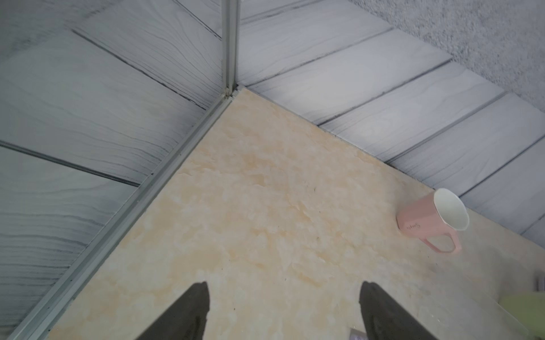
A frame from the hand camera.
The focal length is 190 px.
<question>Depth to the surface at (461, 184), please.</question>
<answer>Estimated at 52.1 centimetres.</answer>
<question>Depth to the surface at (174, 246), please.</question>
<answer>Estimated at 32.3 centimetres.</answer>
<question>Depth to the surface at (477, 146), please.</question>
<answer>Estimated at 43.7 centimetres.</answer>
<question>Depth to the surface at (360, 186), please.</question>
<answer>Estimated at 48.9 centimetres.</answer>
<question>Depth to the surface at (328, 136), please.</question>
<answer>Estimated at 53.5 centimetres.</answer>
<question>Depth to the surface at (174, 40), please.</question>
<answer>Estimated at 30.7 centimetres.</answer>
